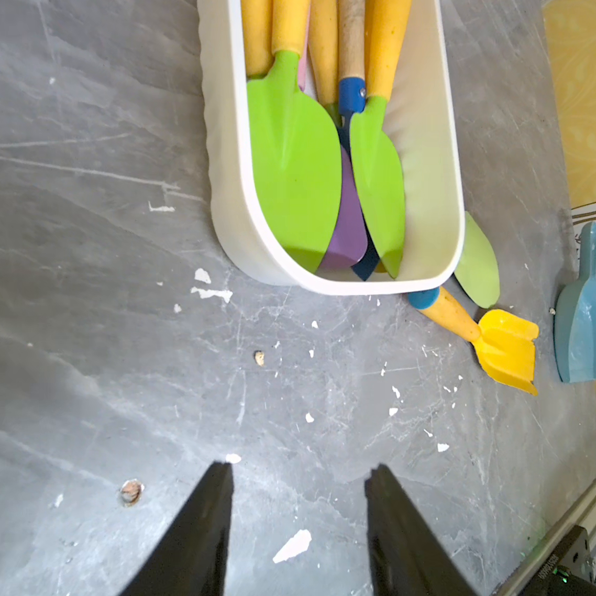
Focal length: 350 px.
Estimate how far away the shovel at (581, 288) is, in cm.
44.8
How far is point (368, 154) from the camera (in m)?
0.23
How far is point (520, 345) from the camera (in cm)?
35.6
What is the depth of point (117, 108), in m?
0.18
